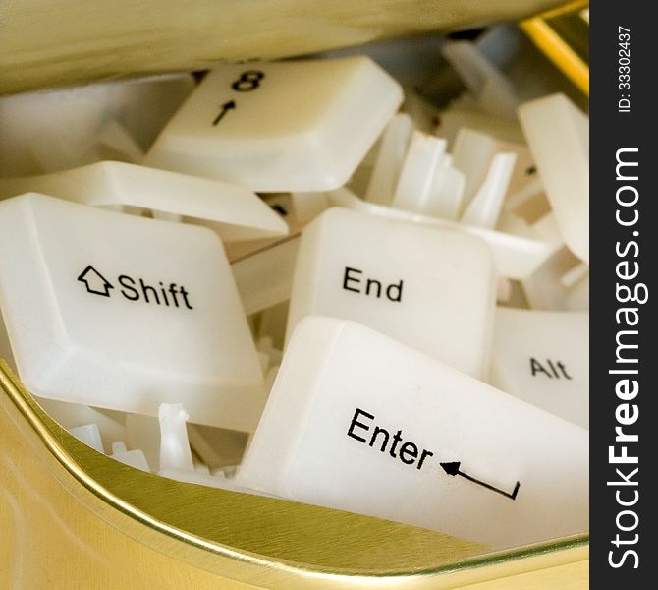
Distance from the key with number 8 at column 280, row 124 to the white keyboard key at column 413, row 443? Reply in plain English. The distance from the white keyboard key at column 413, row 443 to the key with number 8 at column 280, row 124 is 3.3 cm.
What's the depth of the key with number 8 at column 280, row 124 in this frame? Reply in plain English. From the look of it, the key with number 8 at column 280, row 124 is 12.9 cm from the camera.
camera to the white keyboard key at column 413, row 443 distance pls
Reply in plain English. The range from the camera to the white keyboard key at column 413, row 443 is 11.0 cm.
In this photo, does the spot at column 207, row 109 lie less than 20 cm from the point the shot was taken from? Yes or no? yes
